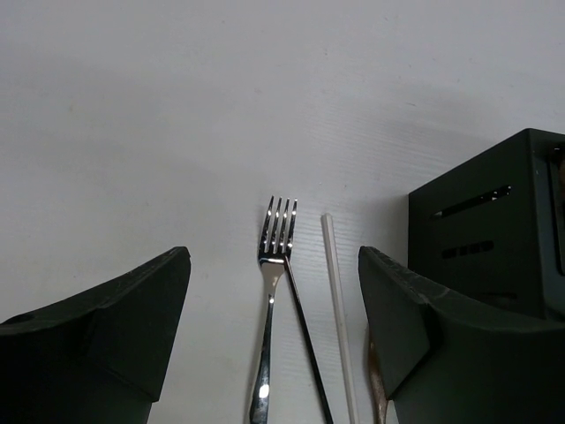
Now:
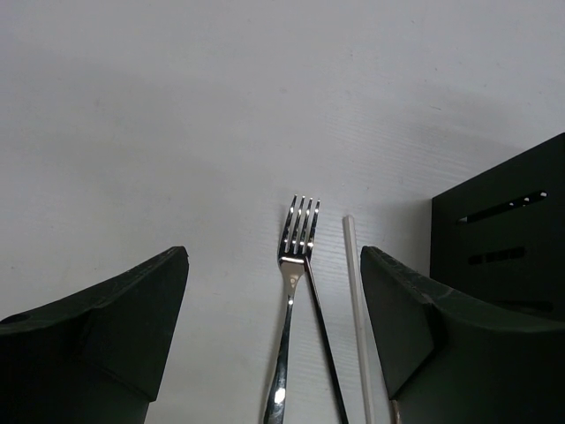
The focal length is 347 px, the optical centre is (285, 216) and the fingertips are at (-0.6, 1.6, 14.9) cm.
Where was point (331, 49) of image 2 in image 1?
[306, 47]
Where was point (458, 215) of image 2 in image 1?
[433, 210]
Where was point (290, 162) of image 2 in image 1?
[268, 163]
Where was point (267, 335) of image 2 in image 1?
[250, 335]
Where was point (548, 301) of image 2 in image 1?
[514, 292]
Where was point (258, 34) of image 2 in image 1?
[233, 34]
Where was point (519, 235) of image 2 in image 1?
[489, 228]
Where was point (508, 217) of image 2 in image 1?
[478, 211]
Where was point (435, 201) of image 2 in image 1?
[411, 197]
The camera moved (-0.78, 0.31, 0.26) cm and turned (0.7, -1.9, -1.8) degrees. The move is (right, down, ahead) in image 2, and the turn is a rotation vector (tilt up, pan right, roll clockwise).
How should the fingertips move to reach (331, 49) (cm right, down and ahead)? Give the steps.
In image 1: (306, 47)
Lens distortion: small
Corrected for the turn = (306, 47) rotated by (-0.7, 1.9, 1.8) degrees = (323, 53)
Parallax in x = 323 − 331 = -8 px, too small to triangulate
Estimated depth ≈ 32.9 cm
Right of the camera ≈ 4.4 cm
Down from the camera ≈ -16.1 cm
From the fingertips = (right, down, depth) − fingertips = (4.4, -16.1, 32.9) − (-0.6, 1.6, 14.9) = (5.0, -17.7, 18.0) cm
Would closing now pinch that exact spot? no
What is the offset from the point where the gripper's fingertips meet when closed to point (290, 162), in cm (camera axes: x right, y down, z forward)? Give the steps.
In image 1: (268, 163)
Lens distortion: small
Corrected for the turn = (268, 163) rotated by (-0.7, 1.9, 1.8) degrees = (281, 167)
Parallax in x = 281 − 290 = -9 px, too small to triangulate
Estimated depth ≈ 29.3 cm
Right of the camera = (x − centre x) × depth / focal length = (290 − 285) × 29.3 / 347 = 0.4 cm
Down from the camera = (y − centre y) × depth / focal length = (162 − 216) × 29.3 / 347 = -4.6 cm
From the fingertips = (right, down, depth) − fingertips = (0.4, -4.6, 29.3) − (-0.6, 1.6, 14.9) = (1.0, -6.2, 14.4) cm
Would closing now pinch that exact spot? no
